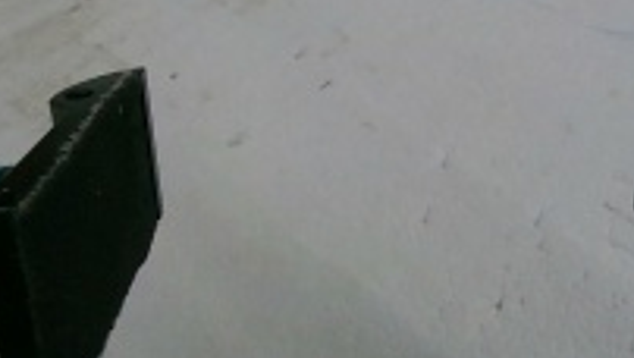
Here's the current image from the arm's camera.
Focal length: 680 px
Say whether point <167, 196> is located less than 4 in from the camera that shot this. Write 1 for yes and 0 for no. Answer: 0
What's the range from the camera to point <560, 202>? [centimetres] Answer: ~17.1 cm
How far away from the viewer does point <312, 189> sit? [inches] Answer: ~6.8 in
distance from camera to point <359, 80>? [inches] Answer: ~7.8 in
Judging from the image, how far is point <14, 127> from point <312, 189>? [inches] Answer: ~3.2 in
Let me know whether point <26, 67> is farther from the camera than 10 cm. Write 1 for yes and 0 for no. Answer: 1
